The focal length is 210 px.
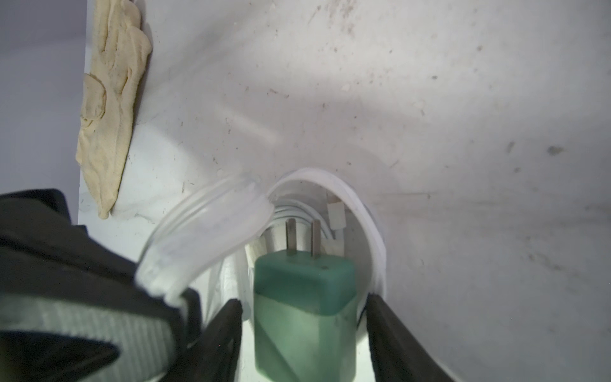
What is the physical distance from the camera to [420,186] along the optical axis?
0.293 ft

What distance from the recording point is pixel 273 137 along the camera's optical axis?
0.129 metres

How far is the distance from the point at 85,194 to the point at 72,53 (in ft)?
0.669

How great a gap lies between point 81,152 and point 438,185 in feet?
1.478

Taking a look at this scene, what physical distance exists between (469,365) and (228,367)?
0.300 ft

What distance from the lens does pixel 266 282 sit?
3.56 inches

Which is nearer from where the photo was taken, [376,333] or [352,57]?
[376,333]

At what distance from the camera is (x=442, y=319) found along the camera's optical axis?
8.8 cm

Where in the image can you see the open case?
(366, 224)

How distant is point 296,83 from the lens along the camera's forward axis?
0.386ft

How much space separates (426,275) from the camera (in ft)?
0.296

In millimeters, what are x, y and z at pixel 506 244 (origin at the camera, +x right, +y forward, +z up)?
(73, 76, -19)

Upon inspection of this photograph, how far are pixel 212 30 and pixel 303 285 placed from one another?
0.555 ft

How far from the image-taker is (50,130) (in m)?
0.340

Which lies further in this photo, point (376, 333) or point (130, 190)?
point (130, 190)

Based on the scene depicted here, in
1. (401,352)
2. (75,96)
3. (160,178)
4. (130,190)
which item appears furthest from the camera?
(75,96)

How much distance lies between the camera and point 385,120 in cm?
9.4

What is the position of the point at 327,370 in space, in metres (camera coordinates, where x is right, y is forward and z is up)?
(0.009, 0.077, -0.062)
